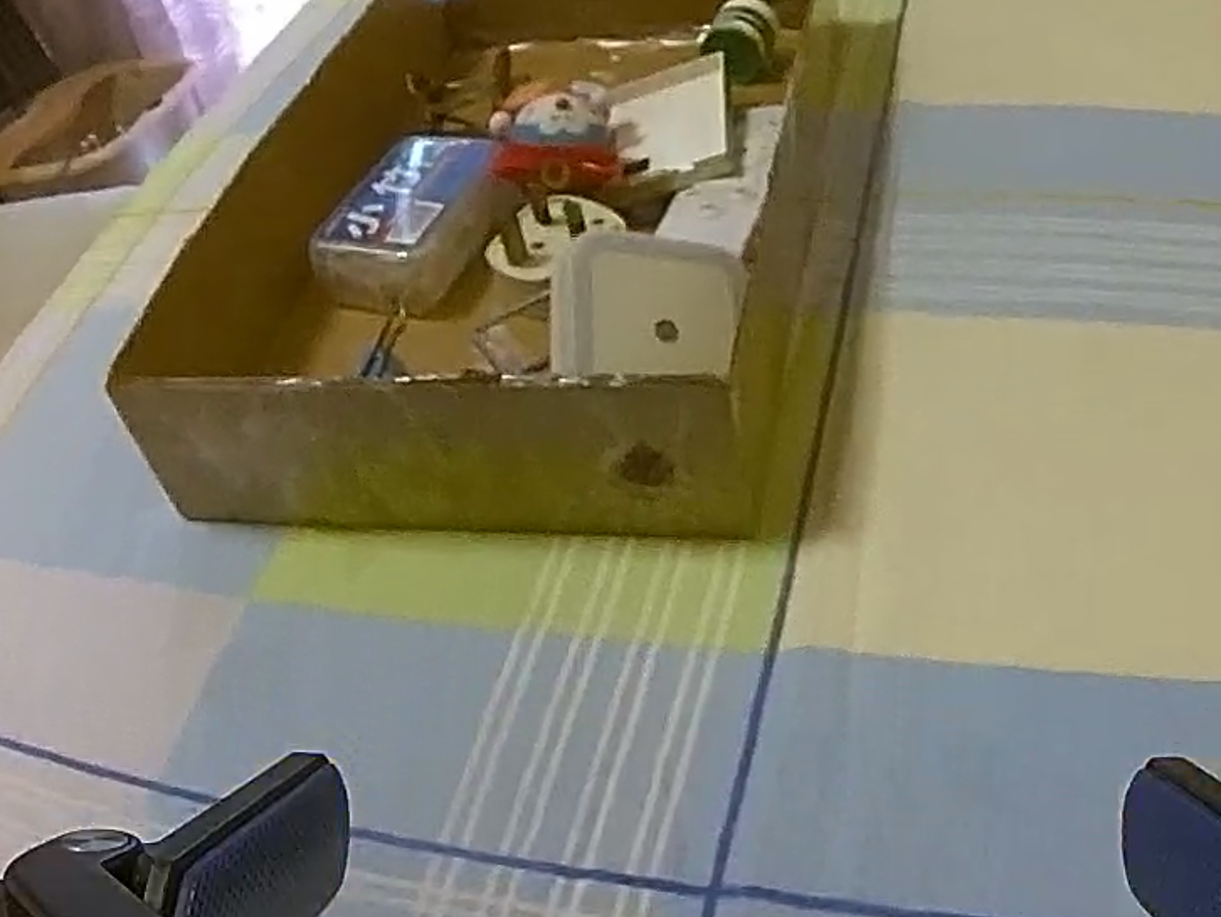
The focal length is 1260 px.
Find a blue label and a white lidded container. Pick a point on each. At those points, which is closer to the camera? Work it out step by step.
Blue label: at (401, 226), depth ≈ 47.1 cm
White lidded container: at (650, 310), depth ≈ 38.6 cm
Comparison: 38.6 < 47.1
Closer: white lidded container
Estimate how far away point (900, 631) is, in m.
0.345
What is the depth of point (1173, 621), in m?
0.331
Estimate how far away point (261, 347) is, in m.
0.470
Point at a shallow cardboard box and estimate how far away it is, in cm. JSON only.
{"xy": [439, 466], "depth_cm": 37.7}
